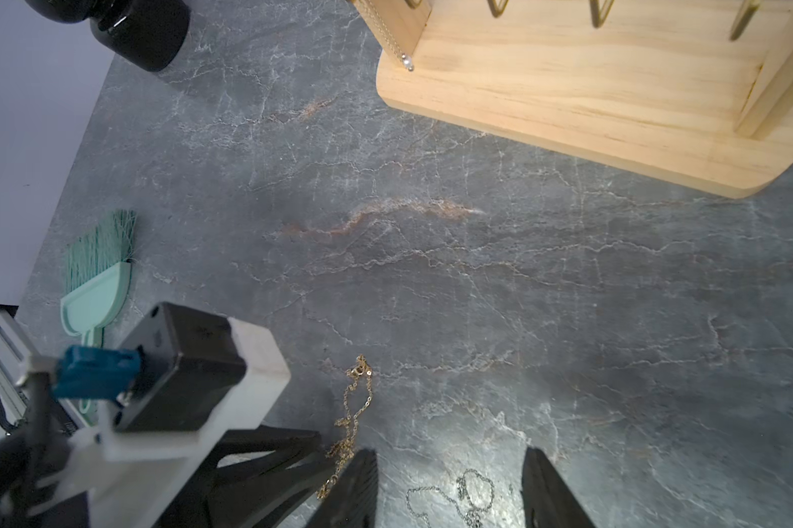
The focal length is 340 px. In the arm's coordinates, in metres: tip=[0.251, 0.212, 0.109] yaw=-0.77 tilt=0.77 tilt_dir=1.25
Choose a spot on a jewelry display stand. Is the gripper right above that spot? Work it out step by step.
Jewelry display stand: pixel (682, 88)
Going straight down, the gripper lands at: (517, 416)
Gap right in the image ≈ 0.091 m
Gap up in the image ≈ 0.154 m
Image right, in the arm's axes = (cos(yaw), sin(yaw)) = (cos(-0.77), sin(-0.77)) = (0.718, -0.696)
Image up, in the arm's axes = (-sin(yaw), cos(yaw)) = (0.696, 0.718)
Move = gap right × image right + gap up × image up = 0.091 × (0.718, -0.696) + 0.154 × (0.696, 0.718) = (0.173, 0.047) m
New position = tip + move = (0.251, 0.212) + (0.173, 0.047) = (0.424, 0.259) m
Distance to move = √(0.173² + 0.047²) = 0.179 m
Lined up (within 0.02 m)? 0.179 ≥ 0.02, so no
